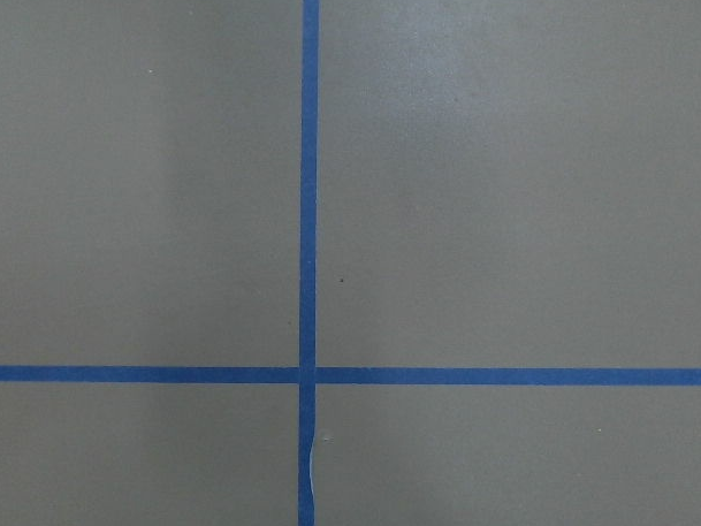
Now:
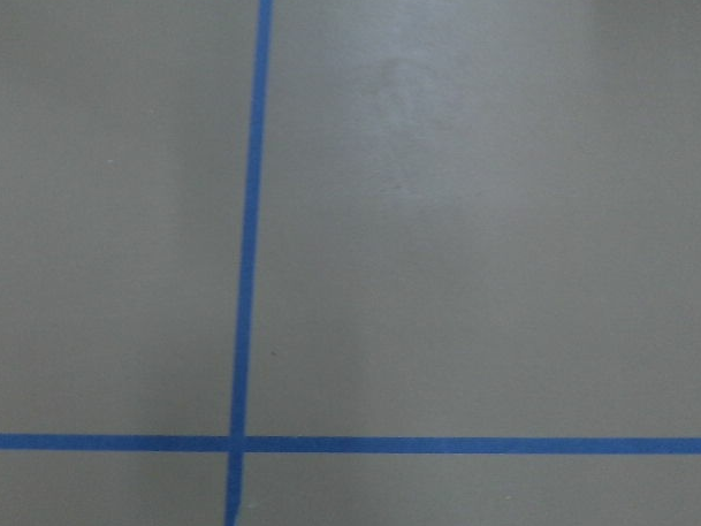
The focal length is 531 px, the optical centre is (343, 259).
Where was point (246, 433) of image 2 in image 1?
[317, 364]
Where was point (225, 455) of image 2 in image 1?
[295, 386]
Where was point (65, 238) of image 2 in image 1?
[108, 163]
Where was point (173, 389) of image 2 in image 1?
[236, 320]
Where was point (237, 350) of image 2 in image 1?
[303, 277]
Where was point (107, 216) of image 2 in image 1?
[153, 137]
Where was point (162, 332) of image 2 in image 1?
[221, 260]
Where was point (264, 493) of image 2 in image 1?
[338, 424]
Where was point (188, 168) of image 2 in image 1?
[238, 80]
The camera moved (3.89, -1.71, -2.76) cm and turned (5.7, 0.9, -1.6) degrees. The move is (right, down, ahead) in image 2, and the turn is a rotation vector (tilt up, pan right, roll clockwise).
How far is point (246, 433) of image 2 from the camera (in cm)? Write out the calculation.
Match in image 1: (317, 364)
Lens distortion: small
With the camera's turn undone = (317, 364) rotated by (-5.7, -0.9, 1.6) degrees = (304, 419)
Shift in x = 304 - 246 = 58 px
Pixels from centre = 304 - 343 = -39 px
Depth = (focal length * move right - pixels from centre * move ahead) / shift = (531 * 3.89 - (-39) * (-2.76)) / 58 = (2065.59 - 107.64) / 58 = 1957.95 / 58 = 33.8 cm
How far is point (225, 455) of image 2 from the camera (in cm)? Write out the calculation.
Match in image 1: (295, 386)
Lens distortion: small
With the camera's turn undone = (295, 386) rotated by (-5.7, -0.9, 1.6) degrees = (281, 442)
Shift in x = 281 - 225 = 56 px
Pixels from centre = 281 - 343 = -62 px
Depth = (focal length * move right - pixels from centre * move ahead) / shift = (531 * 3.89 - (-62) * (-2.76)) / 56 = (2065.59 - 171.12) / 56 = 1894.47 / 56 = 33.8 cm
